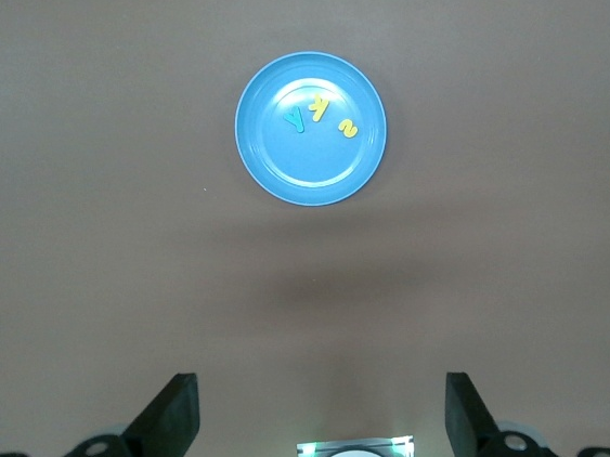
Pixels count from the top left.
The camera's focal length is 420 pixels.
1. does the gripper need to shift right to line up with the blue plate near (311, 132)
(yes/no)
no
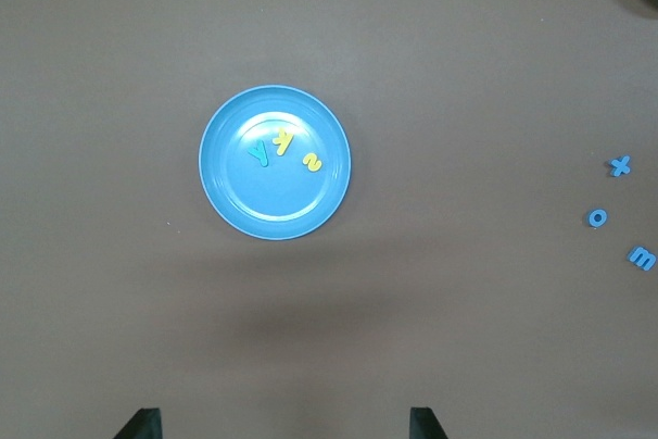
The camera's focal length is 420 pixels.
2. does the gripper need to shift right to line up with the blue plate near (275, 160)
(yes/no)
no
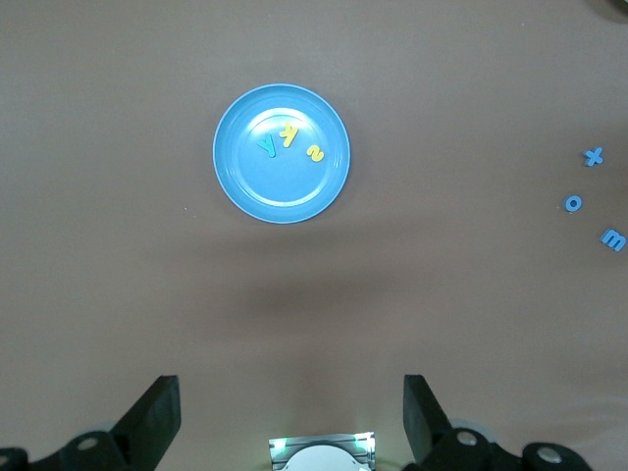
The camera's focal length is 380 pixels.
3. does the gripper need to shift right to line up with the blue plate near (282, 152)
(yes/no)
no
